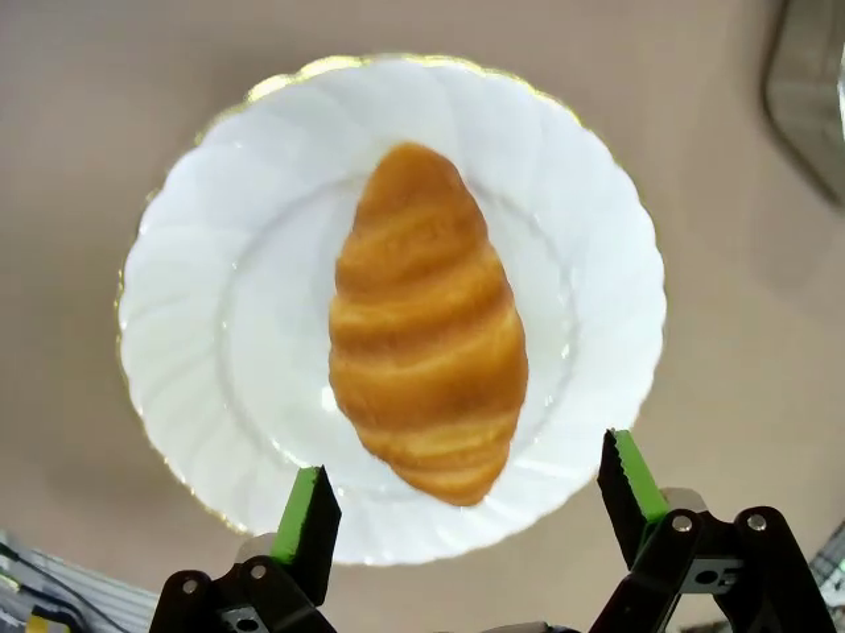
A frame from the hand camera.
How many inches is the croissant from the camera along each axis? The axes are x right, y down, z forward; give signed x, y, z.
(0.1, 0.4, 5.6)

